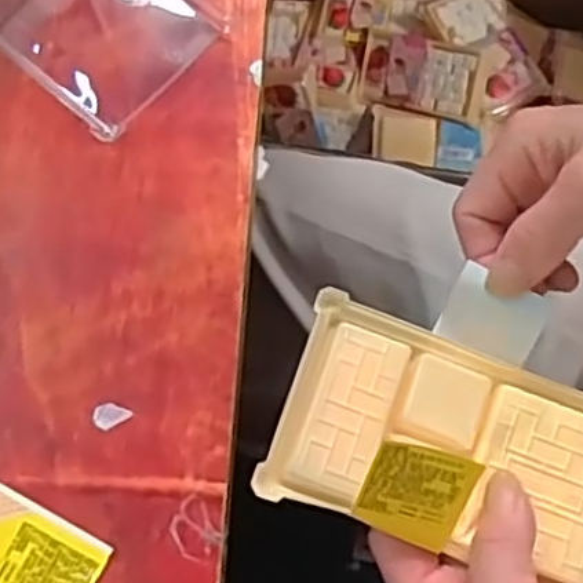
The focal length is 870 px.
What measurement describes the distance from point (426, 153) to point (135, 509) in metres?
0.59

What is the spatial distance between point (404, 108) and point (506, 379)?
0.56 metres

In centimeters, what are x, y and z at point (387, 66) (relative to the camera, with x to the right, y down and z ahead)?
(9.7, -22.6, 85.8)

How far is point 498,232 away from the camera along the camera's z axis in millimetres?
335

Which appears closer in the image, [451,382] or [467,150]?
[451,382]

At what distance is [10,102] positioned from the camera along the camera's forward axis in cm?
38.4

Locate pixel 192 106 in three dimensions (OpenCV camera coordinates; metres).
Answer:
(-0.044, -0.081, 0.381)

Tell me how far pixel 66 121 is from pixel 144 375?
118 millimetres

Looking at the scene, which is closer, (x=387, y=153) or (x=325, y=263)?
(x=325, y=263)

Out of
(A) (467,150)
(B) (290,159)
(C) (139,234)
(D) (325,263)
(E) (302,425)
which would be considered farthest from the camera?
(A) (467,150)

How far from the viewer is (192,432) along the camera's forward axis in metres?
0.34

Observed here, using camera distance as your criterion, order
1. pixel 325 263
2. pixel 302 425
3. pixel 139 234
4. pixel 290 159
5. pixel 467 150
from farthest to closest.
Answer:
1. pixel 467 150
2. pixel 290 159
3. pixel 325 263
4. pixel 139 234
5. pixel 302 425

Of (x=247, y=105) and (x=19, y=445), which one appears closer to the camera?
(x=19, y=445)

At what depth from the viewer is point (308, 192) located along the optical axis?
0.56m

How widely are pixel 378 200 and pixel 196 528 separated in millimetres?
272

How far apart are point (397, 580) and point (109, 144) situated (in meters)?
0.21

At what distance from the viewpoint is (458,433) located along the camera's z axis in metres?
0.33

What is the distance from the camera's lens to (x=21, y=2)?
39.7 cm

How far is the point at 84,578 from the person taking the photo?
0.33 meters

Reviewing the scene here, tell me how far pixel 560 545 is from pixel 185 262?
18.3cm

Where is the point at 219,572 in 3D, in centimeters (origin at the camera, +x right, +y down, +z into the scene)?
(-2.6, 10.3, 32.6)

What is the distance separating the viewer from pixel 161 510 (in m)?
0.33

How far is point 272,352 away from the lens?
863 millimetres
